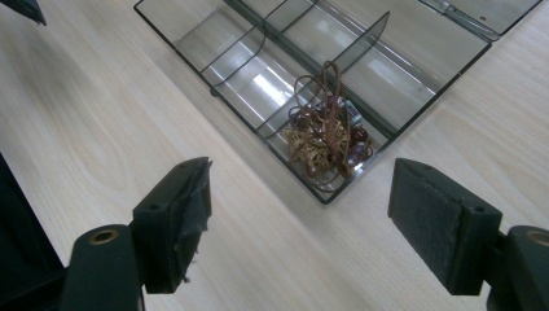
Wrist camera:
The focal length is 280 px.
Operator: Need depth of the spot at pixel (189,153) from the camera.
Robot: about 201 mm
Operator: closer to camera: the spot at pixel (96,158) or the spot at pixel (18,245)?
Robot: the spot at pixel (96,158)
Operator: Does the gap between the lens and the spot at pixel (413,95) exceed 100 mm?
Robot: yes
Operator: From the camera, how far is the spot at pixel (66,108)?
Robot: about 231 mm
